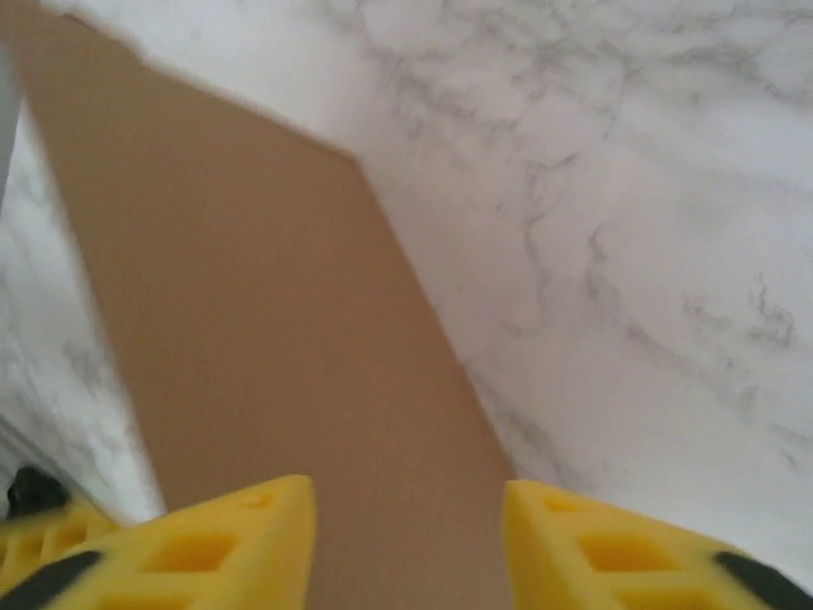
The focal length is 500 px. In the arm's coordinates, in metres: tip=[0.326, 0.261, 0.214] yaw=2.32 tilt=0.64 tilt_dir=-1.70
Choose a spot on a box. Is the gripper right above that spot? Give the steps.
Box: at (267, 343)
Going straight down, the gripper lands at: (570, 391)
Offset right in the picture: about -0.082 m
Offset up in the picture: about 0.028 m
Picture right, in the arm's axes = (cos(yaw), sin(yaw)) = (cos(2.32), sin(2.32)) = (-0.681, 0.732)
Picture up, in the arm's axes = (-sin(yaw), cos(yaw)) = (-0.732, -0.681)
Move = offset right * picture right + offset up * picture up = -0.082 * (-0.681, 0.732) + 0.028 * (-0.732, -0.681) = (0.035, -0.079) m
Target = tip + move = (0.326, 0.261) + (0.035, -0.079) = (0.361, 0.182) m
Distance to move = sqrt(0.035^2 + (-0.079)^2) = 0.086 m
Lined up (within 0.02 m)? 0.086 >= 0.02, so no
